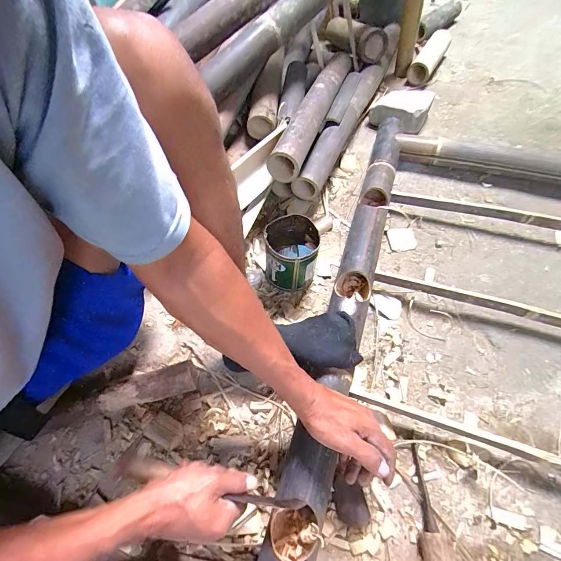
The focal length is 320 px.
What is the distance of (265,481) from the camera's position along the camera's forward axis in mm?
457

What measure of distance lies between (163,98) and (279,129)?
0.520 meters

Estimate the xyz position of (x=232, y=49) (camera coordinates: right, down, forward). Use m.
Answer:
(-0.106, -0.511, 0.710)

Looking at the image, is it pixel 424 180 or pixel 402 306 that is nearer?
pixel 402 306

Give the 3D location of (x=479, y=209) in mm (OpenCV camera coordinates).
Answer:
(416, -150, 674)

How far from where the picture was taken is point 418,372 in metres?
0.553

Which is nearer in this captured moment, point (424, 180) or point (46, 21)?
point (46, 21)

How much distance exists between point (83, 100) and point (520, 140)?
3.454 ft

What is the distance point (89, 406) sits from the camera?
0.501 m

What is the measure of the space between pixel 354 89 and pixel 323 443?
852 mm

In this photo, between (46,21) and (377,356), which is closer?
(46,21)

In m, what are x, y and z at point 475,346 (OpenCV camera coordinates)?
(0.345, 0.116, 0.570)

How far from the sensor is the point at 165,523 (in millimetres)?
327

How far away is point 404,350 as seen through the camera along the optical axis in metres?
0.574

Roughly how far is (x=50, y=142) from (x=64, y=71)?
3.7 cm

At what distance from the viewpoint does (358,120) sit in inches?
34.59

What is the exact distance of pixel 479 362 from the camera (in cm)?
55.4

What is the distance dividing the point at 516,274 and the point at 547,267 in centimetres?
6.4

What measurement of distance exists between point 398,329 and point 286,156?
38.7 centimetres

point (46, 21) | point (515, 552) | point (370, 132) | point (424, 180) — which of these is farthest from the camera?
point (370, 132)

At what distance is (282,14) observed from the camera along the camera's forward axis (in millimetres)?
675

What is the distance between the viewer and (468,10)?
51.99 inches

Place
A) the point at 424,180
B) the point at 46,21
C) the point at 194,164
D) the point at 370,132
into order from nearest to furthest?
the point at 46,21
the point at 194,164
the point at 424,180
the point at 370,132
